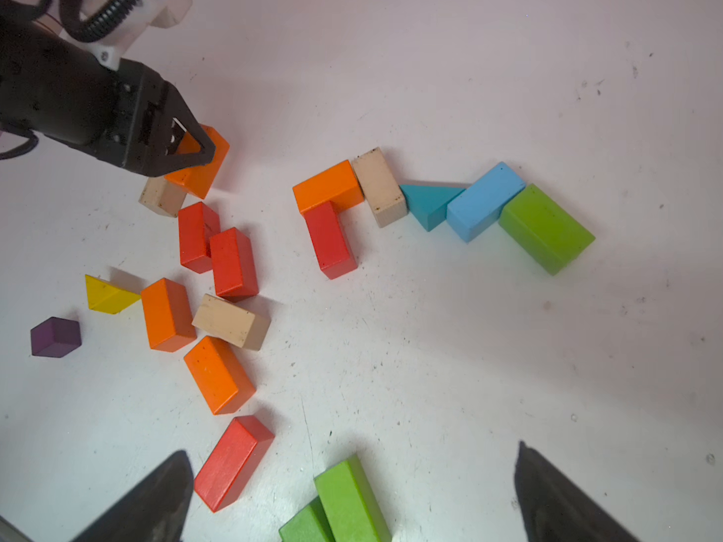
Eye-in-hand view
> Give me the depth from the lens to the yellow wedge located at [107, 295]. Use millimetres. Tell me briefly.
Depth: 334 millimetres.
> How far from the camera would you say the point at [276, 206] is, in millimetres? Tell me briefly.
Approximately 358 millimetres.
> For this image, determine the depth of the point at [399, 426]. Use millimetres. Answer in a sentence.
It's roughly 266 millimetres from the lens.
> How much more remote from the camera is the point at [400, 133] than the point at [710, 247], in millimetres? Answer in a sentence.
That's about 93 millimetres.
